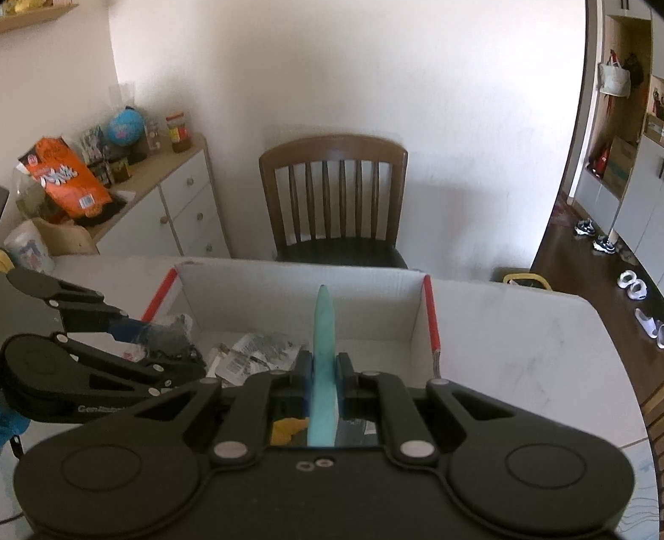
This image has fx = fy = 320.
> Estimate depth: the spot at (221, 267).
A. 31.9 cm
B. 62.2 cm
A
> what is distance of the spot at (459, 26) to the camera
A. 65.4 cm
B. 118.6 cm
A
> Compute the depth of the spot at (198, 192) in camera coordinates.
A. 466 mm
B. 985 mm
B
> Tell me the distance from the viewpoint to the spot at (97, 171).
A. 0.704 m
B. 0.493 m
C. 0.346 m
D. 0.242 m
A
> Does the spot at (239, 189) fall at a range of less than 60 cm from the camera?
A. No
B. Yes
A
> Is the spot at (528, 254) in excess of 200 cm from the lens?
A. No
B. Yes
A
